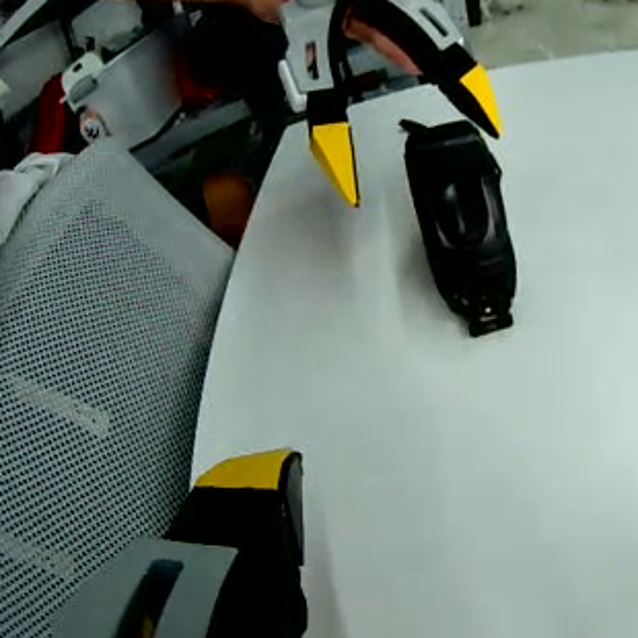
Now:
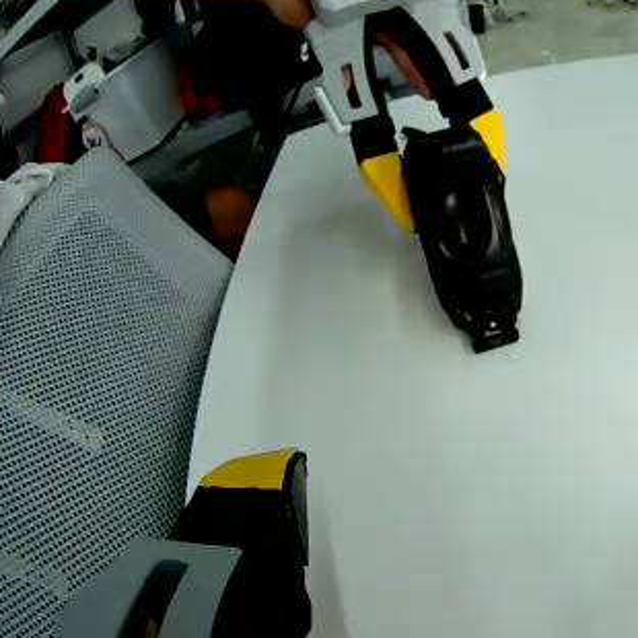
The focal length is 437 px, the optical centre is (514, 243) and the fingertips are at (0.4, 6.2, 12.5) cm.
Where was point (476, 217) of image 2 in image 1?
[473, 207]
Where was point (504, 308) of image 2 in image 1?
[499, 294]
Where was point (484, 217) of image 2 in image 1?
[481, 207]
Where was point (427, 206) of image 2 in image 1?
[428, 197]
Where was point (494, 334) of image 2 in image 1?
[490, 319]
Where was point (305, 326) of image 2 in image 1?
[305, 316]
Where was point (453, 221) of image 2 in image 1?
[452, 211]
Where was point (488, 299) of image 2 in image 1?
[484, 285]
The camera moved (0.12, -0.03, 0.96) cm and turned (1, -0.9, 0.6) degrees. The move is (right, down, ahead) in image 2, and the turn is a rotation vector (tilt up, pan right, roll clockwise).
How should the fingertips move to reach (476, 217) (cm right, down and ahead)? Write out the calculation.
Match in image 1: (473, 207)
Lens distortion: small
With the camera's turn undone = (473, 207) rotated by (-1, 0.9, -0.6) degrees = (480, 215)
Disparity in x = 480 − 476 = 4 px, too small to triangulate
Depth ≈ 19.6 cm
Right of the camera = (x − centre x) × depth / focal length = (476 − 514) × 19.6 / 437 = -1.7 cm
Down from the camera = (y − centre y) × depth / focal length = (217 − 243) × 19.6 / 437 = -1.2 cm
From the fingertips = (right, down, depth) − fingertips = (-1.7, -1.2, 19.6) − (0.4, 6.2, 12.5) = (-2.1, -7.4, 7.1) cm
Would closing now pinch that exact spot? no
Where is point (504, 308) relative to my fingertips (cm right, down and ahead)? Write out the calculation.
Match in image 1: (499, 294)
Lens distortion: small
With the camera's turn undone = (499, 294) rotated by (-1, 0.9, -0.6) degrees = (506, 302)
Disparity in y = 302 − 308 = -6 px, too small to triangulate
Depth ≈ 21.0 cm
Right of the camera = (x − centre x) × depth / focal length = (504 − 514) × 21.0 / 437 = -0.5 cm
Down from the camera = (y − centre y) × depth / focal length = (308 − 243) × 21.0 / 437 = 3.1 cm
From the fingertips = (right, down, depth) − fingertips = (-0.5, 3.1, 21.0) − (0.4, 6.2, 12.5) = (-0.9, -3.1, 8.5) cm
Would closing now pinch that exact spot? no
